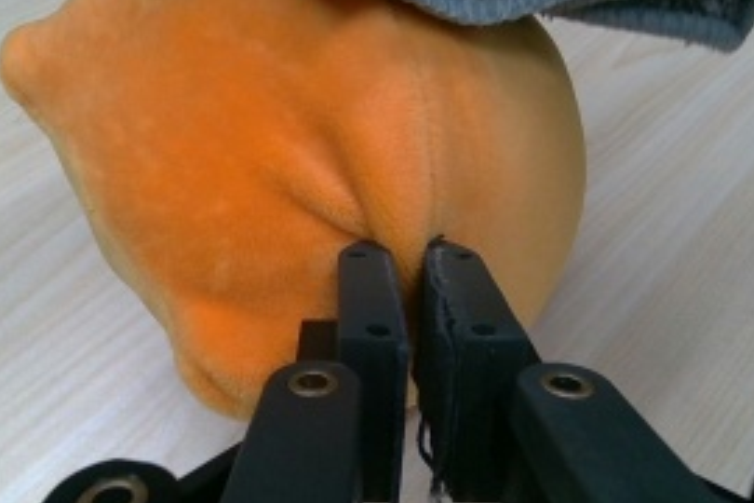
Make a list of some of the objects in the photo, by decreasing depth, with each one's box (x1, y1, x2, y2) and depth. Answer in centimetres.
- round metal object: [542, 372, 595, 400]; 8.3 cm
- round metal object: [288, 369, 338, 397]; 8.3 cm

